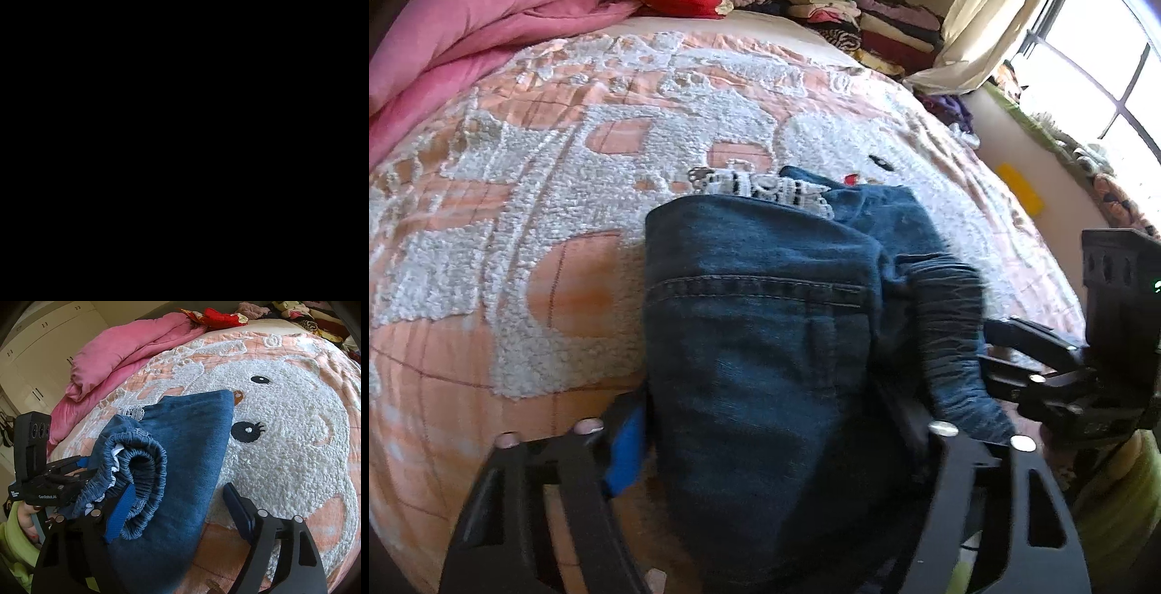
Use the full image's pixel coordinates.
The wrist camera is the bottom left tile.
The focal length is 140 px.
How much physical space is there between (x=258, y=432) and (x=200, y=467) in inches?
2.59

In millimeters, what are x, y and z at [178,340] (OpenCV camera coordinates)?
(-8, -627, 615)

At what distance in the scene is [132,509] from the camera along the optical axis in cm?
10.4

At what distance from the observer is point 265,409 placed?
5.00 inches

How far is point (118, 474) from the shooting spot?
0.103 metres

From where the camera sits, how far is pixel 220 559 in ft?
0.248

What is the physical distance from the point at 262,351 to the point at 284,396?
19.3 centimetres

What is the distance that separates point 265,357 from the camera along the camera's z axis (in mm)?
201

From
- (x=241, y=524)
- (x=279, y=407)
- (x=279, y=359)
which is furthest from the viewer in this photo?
(x=279, y=359)

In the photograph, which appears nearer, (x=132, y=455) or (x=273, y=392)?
(x=132, y=455)

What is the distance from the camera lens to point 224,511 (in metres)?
0.096

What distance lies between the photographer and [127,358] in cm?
52.0

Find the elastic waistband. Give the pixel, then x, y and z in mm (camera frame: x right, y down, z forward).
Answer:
(144,463), at (-29, 12, 114)

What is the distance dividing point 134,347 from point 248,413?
24.30 inches

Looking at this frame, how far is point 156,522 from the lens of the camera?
106 mm

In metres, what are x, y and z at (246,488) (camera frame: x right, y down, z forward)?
(0.053, 0.031, 0.097)

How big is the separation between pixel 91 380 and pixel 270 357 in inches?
23.53

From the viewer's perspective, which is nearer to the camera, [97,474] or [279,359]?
[97,474]
